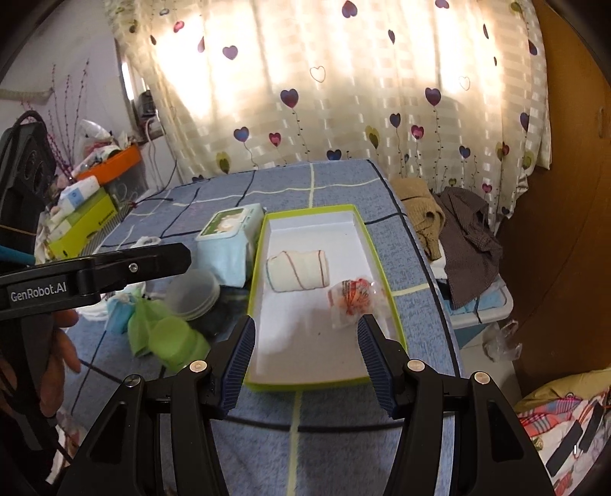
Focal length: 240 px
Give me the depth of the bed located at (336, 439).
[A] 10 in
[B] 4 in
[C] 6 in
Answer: C
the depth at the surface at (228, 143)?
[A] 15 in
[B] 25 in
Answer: B
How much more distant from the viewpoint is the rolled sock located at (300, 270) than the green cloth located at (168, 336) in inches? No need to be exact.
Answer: 3 in
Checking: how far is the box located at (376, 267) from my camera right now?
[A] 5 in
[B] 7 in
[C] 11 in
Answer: C
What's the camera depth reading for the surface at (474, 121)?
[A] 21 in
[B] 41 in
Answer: A
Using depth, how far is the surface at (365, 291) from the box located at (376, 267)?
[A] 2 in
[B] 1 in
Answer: A
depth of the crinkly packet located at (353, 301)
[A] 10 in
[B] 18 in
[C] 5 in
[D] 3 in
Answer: A
